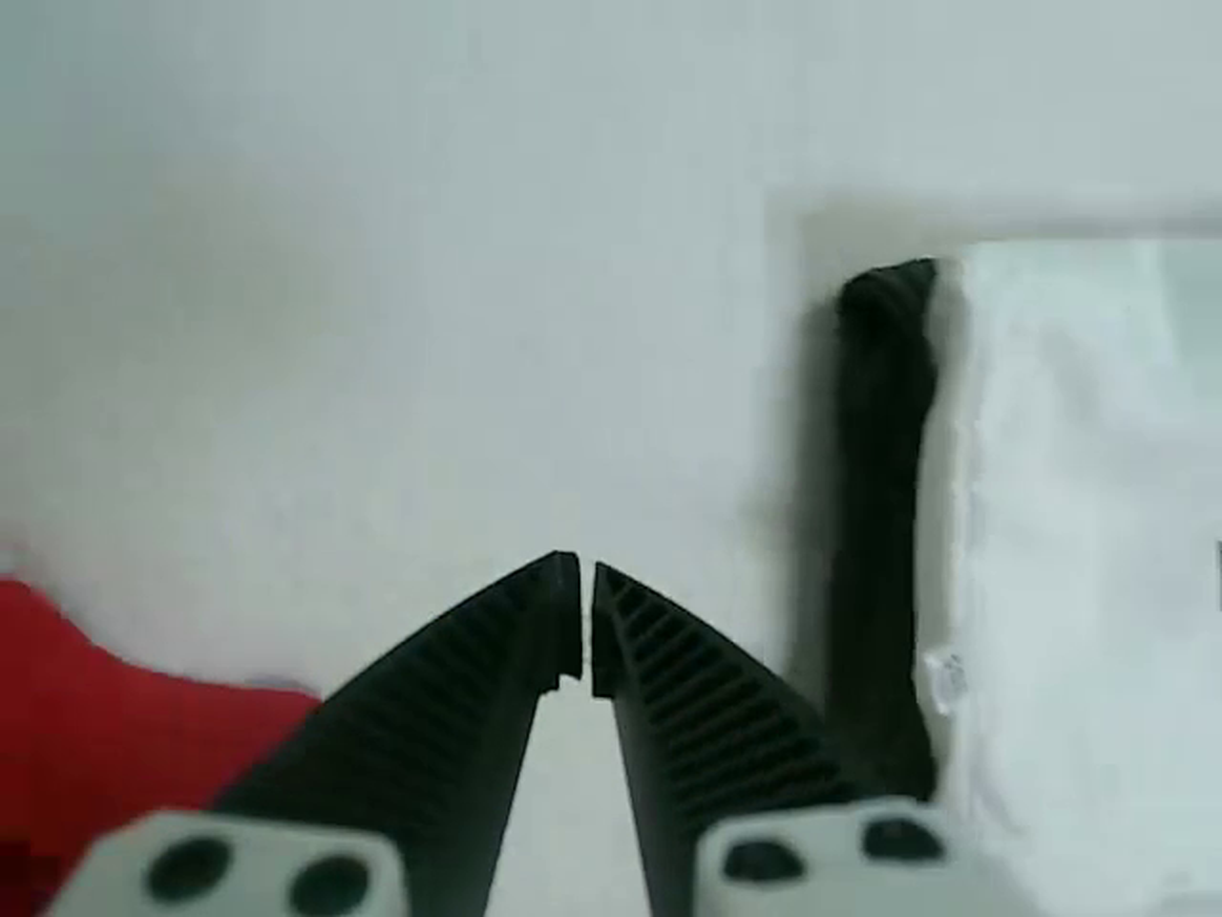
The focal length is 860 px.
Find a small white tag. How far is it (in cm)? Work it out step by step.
Position in the image: (944, 663)
Endpoints: (940, 649), (953, 709)
Span in the image = √((953 - 940)² + (709 - 649)²) = 61 px
Physical span ≈ 1.5 cm
Distance = focal length · physical span / span in the image = 860 · 1.5 / 61 = 21.1 cm
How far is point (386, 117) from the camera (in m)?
0.235
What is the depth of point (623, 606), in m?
0.127
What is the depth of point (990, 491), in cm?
19.9
